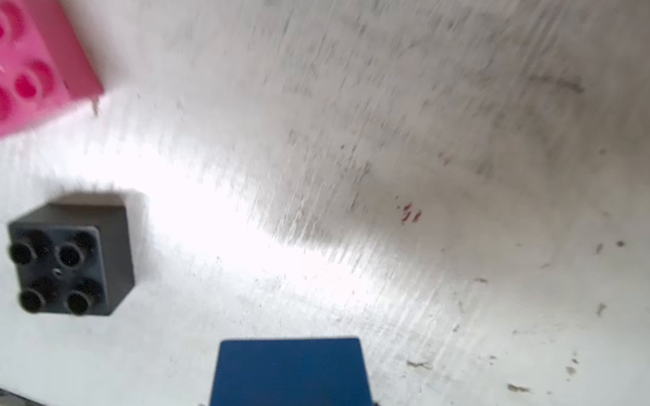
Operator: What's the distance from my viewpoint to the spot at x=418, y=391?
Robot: 6.6 inches
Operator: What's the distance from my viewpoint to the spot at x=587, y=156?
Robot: 5.7 inches
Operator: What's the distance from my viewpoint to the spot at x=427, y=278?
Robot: 6.1 inches
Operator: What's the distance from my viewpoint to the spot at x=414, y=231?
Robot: 5.9 inches
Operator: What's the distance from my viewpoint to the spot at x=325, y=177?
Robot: 5.6 inches
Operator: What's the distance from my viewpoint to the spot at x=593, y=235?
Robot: 6.0 inches
